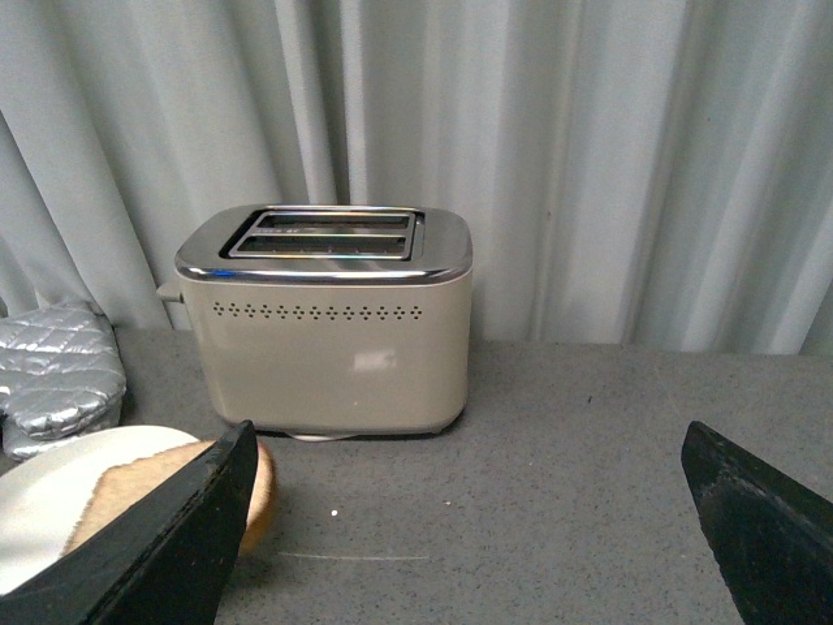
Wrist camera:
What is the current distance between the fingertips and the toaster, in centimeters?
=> 32.2 cm
